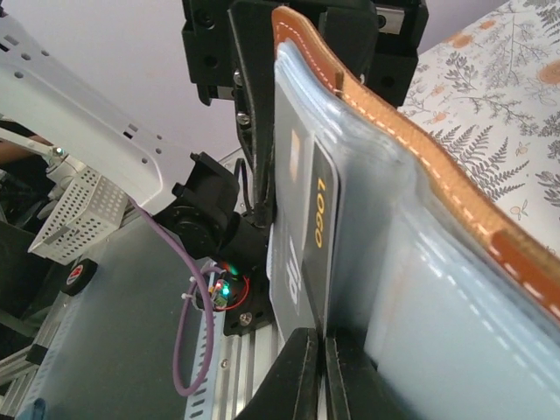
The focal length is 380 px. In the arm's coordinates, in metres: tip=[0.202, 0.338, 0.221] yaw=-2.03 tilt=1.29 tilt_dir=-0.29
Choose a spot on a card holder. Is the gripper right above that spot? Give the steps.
Card holder: at (458, 297)
Going straight down, the gripper lands at: (326, 346)
Gap right in the picture ≈ 0.038 m
Gap up in the picture ≈ -0.014 m (measured in the arm's xy plane; from this camera angle, the point appears above the landing spot)
Picture right, in the arm's axes = (cos(yaw), sin(yaw)) = (cos(-2.03), sin(-2.03)) = (-0.443, -0.896)
Picture up, in the arm's axes = (-sin(yaw), cos(yaw)) = (0.896, -0.443)
Move = gap right · picture right + gap up · picture up = 0.038 · (-0.443, -0.896) + (-0.014) · (0.896, -0.443) = (-0.029, -0.028) m
New position = tip + move = (0.202, 0.338) + (-0.029, -0.028) = (0.173, 0.310) m
Distance to move = √((-0.029)² + (-0.028)²) = 0.040 m
Lined up (within 0.02 m)? 0.040 ≥ 0.02, so no
